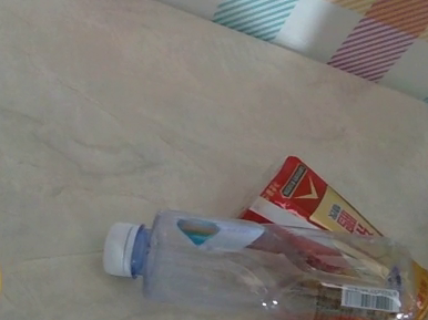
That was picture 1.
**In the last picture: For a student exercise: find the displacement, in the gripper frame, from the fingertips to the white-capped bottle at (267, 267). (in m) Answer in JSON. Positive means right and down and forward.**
{"right_m": 0.032, "down_m": 0.123, "forward_m": 0.113}

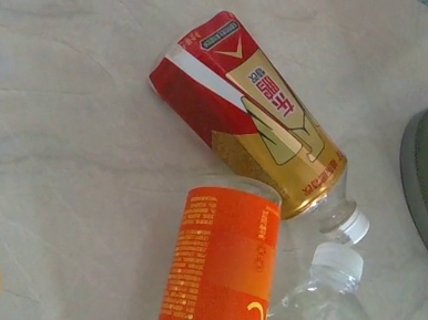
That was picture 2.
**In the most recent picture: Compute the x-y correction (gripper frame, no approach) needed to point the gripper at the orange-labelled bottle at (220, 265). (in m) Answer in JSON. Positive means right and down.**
{"right_m": 0.004, "down_m": 0.105}

